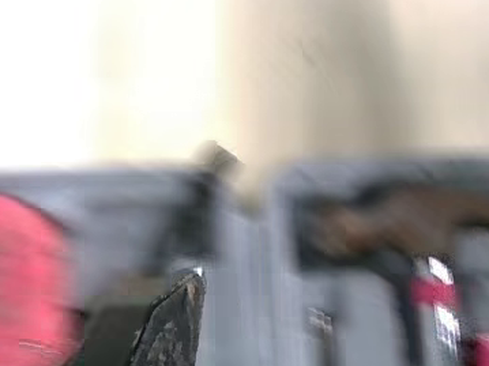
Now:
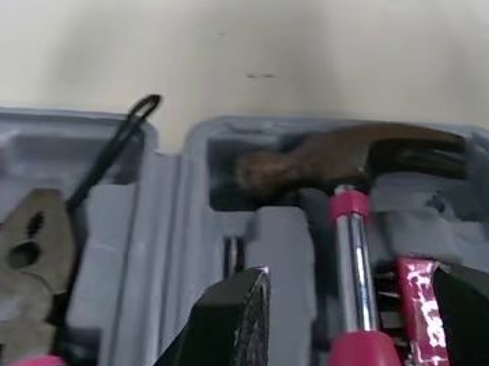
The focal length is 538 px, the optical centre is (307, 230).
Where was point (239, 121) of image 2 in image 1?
[314, 171]
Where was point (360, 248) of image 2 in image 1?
[448, 340]
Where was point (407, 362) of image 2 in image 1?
out of view
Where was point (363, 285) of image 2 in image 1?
out of view
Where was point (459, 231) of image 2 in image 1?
out of view
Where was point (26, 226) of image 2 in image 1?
hidden
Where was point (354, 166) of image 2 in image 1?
[441, 243]
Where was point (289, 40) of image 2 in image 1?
out of view
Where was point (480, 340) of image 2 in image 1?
on the gripper
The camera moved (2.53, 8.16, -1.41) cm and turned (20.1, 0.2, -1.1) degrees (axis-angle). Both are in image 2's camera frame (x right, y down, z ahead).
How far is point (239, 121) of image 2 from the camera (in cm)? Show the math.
Same point in image 1: (314, 171)
Lens distortion: small
Corrected for the turn = (314, 171) rotated by (-20.1, -0.2, 1.1) degrees = (312, 363)
Parallax in y = 363 - 121 = 242 px
Pixels from centre = 363 - 230 = 133 px
Depth = (focal length · move down - pixels from centre · move ahead) / parallax = (538 · 8.16 - 133 · (-1.41)) / 242 = (4390.08 - (-187.53)) / 242 = 4577.61 / 242 = 18.9 cm
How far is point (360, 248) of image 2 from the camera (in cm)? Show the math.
Same point in image 1: (448, 340)
Lens distortion: small
Corrected for the turn = (448, 340) rotated by (-20.1, -0.2, 1.1) degrees = (463, 565)
Parallax in y = 565 - 248 = 317 px
Pixels from centre = 565 - 230 = 335 px
Depth = (focal length · move down - pixels from centre · move ahead) / parallax = (538 · 8.16 - 335 · (-1.41)) / 317 = (4390.08 - (-472.35)) / 317 = 4862.43 / 317 = 15.3 cm
